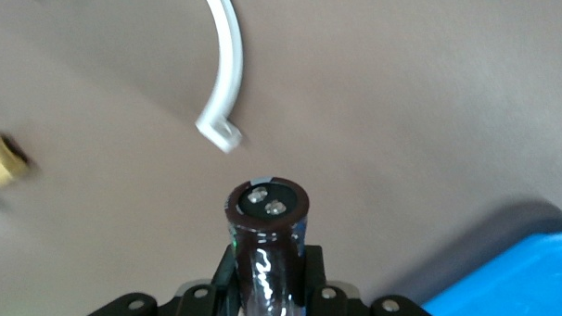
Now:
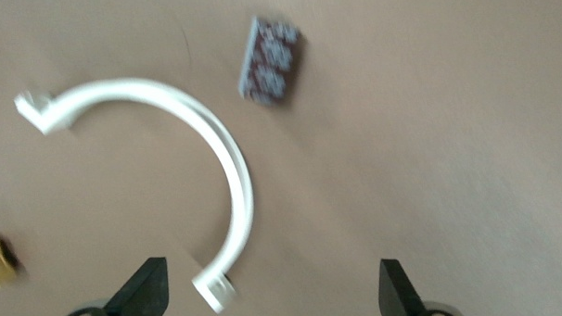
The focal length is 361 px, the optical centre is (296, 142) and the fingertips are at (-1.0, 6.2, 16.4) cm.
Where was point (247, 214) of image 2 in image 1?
[236, 47]
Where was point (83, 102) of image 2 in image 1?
out of view
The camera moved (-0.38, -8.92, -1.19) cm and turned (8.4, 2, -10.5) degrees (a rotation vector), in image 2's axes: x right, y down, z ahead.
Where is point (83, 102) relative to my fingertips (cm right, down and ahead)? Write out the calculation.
Match in image 1: out of view, so can't triangulate
Depth by eye ≈ 23.8 cm
Right of the camera ≈ -14.2 cm
Down from the camera ≈ -2.7 cm
Offset = (right, down, depth) - fingertips = (-14.2, -2.7, 23.8) - (-1.0, 6.2, 16.4) = (-13.2, -8.9, 7.4) cm
If I closed now, would that point be between the fingertips? no
